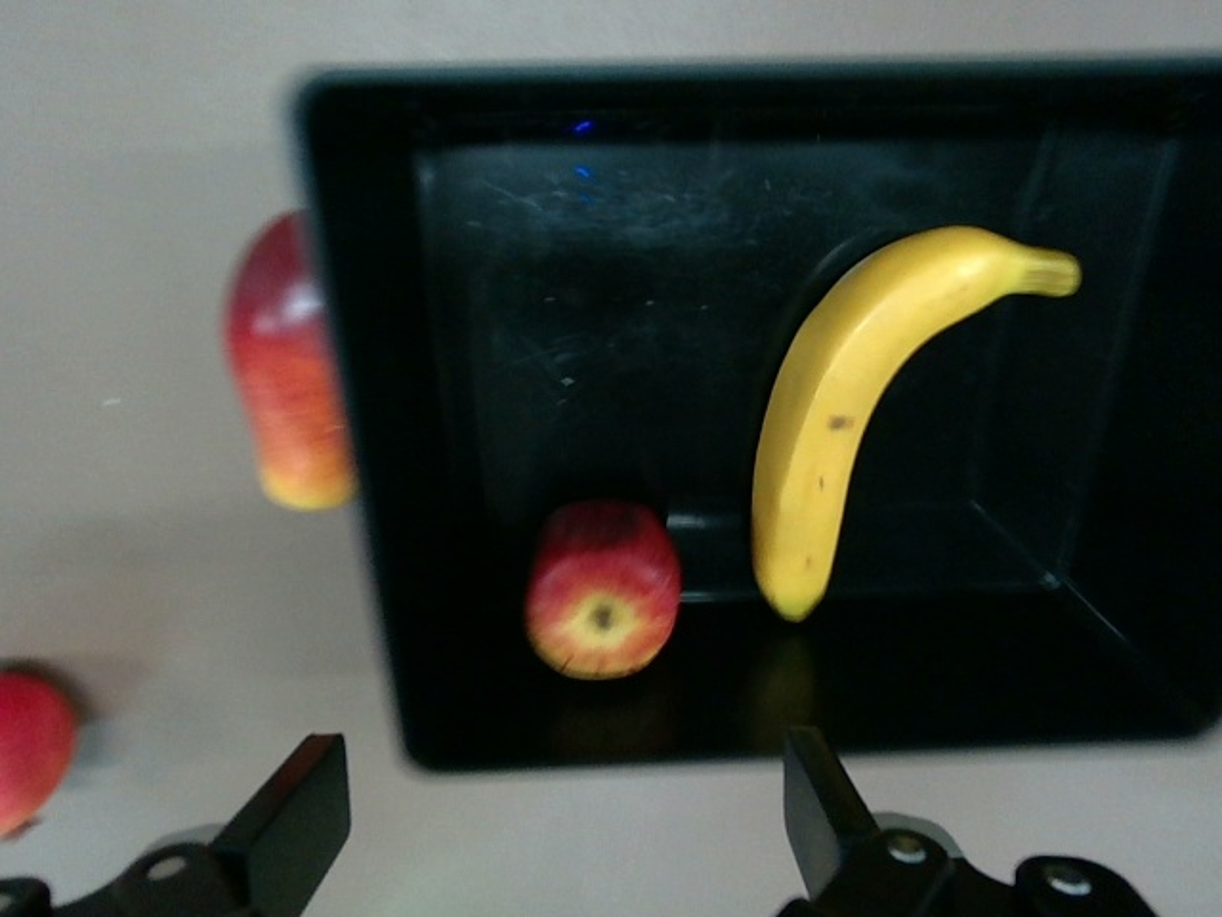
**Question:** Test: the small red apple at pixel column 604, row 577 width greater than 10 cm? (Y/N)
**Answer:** N

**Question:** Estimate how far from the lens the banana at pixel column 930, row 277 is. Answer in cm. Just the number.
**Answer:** 27.3

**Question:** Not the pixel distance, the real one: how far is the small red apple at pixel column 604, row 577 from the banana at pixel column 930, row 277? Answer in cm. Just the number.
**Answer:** 16.8

